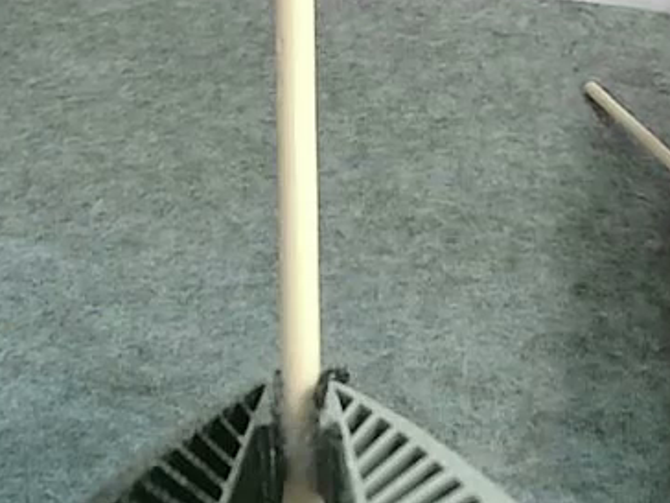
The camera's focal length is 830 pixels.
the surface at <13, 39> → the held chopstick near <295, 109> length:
0.347 metres
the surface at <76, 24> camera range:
0.436 metres
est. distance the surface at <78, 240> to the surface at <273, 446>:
0.217 metres
